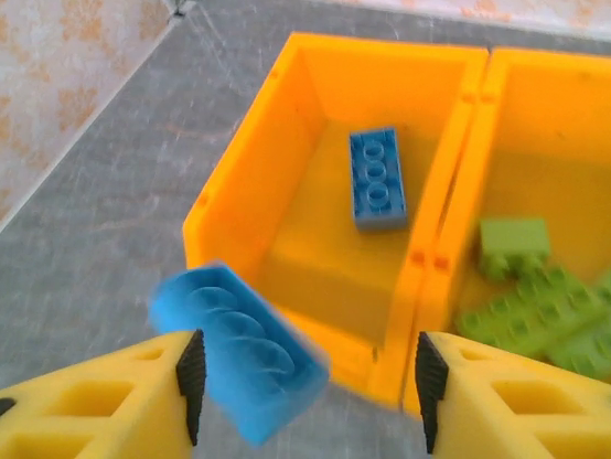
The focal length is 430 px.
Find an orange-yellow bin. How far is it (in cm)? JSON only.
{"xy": [270, 213], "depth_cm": 27.7}
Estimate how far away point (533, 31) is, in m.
0.324
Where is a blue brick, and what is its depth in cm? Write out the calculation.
Position in the image: (266, 376)
Edges: (181, 273), (295, 416)
Size in pixels = sqrt((295 - 181)^2 + (416 - 273)^2) = 183 px
Physical size ≈ 6.5 cm
Distance = focal length * physical size / size in pixels = 430 * 6.5 / 183 = 15.3 cm
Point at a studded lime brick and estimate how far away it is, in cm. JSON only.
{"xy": [550, 305], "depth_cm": 20.5}
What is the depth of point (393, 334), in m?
0.183
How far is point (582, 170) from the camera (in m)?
0.256
